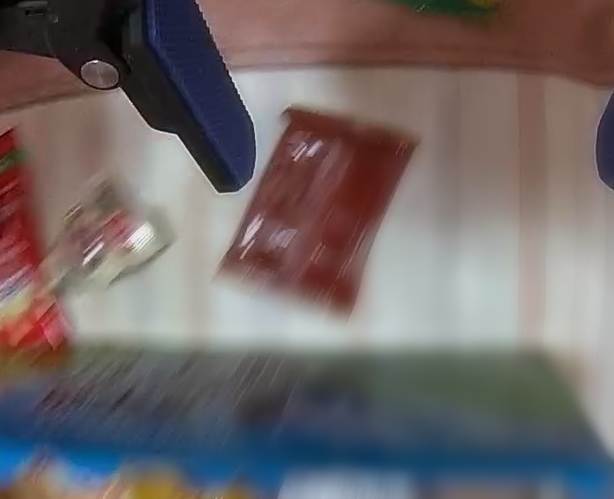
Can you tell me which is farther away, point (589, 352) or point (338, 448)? Point (589, 352) is the more distant one.
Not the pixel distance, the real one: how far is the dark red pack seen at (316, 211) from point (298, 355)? Roughly 0.063 m.
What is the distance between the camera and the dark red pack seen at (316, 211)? Approximately 0.242 m.
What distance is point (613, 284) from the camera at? About 0.221 m from the camera.
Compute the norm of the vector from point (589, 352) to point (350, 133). Looks like 0.148 m.
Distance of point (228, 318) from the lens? Looks like 0.253 m.
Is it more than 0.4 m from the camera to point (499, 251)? no
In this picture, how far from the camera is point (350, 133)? I'd estimate 0.237 m.
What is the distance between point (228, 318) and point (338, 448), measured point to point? They're about 0.116 m apart.
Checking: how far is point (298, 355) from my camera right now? I'd estimate 0.234 m.
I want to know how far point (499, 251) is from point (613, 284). Around 0.057 m.
